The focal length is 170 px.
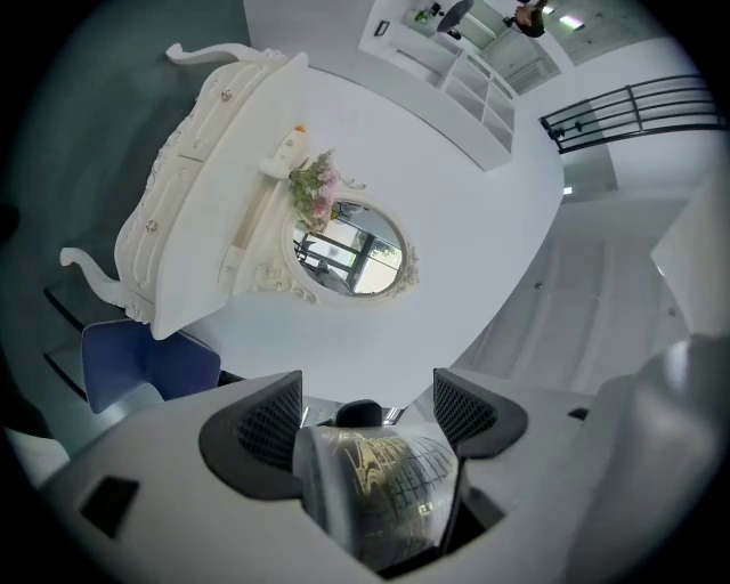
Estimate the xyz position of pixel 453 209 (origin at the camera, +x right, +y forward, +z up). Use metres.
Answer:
(0.523, 0.917, 0.484)

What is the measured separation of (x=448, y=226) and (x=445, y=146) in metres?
0.563

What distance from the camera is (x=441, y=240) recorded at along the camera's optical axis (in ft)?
3.005

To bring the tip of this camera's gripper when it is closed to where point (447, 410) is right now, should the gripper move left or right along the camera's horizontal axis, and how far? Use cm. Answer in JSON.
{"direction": "right", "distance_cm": 3.3}

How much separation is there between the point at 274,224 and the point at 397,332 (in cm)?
81.6

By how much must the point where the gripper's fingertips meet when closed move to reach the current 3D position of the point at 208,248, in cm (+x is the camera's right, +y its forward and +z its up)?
(-51.1, 31.5, 18.5)

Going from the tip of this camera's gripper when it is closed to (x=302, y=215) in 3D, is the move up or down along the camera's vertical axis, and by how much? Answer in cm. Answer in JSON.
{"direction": "up", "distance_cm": 32.8}

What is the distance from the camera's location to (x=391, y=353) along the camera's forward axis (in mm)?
953

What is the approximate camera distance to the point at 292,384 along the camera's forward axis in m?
0.073

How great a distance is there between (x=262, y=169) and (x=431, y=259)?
2.905 ft

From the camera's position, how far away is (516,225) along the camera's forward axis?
1122mm

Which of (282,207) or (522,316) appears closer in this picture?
(282,207)

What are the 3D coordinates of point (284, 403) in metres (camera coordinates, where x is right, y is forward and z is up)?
(-0.037, 0.066, -0.052)

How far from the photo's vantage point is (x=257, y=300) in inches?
28.12

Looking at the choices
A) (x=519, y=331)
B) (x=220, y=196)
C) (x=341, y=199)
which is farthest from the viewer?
(x=519, y=331)

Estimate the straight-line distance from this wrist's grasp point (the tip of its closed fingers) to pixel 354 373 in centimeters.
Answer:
92.3

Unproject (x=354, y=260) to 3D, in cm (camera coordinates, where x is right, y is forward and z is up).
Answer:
(-6.0, 83.0, 14.2)

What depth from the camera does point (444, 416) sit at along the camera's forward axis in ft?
0.241

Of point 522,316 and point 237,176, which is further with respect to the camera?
point 522,316

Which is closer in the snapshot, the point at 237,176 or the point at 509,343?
the point at 237,176

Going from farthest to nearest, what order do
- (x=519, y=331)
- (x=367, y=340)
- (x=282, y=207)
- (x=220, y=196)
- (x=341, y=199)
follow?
(x=519, y=331), (x=367, y=340), (x=341, y=199), (x=282, y=207), (x=220, y=196)

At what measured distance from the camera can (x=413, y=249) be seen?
84.3 cm

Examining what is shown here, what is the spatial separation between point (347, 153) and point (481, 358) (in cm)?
517.6

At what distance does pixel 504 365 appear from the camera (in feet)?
11.308

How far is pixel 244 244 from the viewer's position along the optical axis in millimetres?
576

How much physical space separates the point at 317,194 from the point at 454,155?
3.303 ft

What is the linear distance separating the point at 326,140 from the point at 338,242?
0.518 meters
